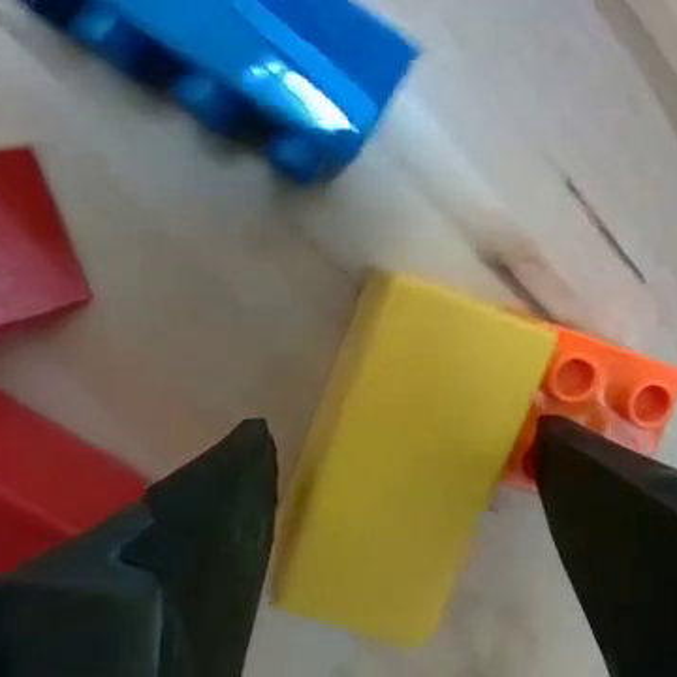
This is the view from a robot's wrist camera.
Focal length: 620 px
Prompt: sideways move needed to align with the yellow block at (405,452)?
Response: left: 0.3 centimeters

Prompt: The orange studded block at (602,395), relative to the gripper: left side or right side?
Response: right

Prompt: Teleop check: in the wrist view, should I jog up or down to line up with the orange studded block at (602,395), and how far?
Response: up: 0.7 centimeters

